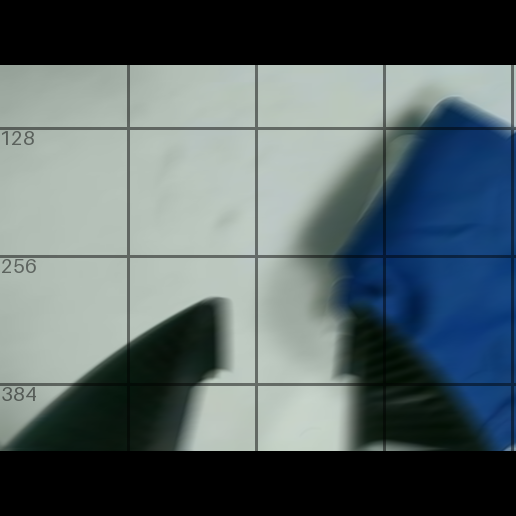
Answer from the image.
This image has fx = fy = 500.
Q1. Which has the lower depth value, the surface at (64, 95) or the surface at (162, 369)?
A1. The surface at (162, 369).

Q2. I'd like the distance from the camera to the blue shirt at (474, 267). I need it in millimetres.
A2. Around 246 millimeters.

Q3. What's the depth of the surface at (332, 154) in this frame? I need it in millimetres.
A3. The depth is 277 millimeters.

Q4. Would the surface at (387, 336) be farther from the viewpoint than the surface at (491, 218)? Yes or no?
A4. no

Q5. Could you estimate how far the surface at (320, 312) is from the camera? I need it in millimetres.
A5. About 284 millimeters.

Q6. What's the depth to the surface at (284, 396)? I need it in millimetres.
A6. It's roughly 285 millimeters from the lens.

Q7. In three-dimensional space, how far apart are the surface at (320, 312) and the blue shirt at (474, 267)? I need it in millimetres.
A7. Just about 84 millimeters.

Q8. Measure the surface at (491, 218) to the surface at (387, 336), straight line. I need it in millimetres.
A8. ~160 millimeters

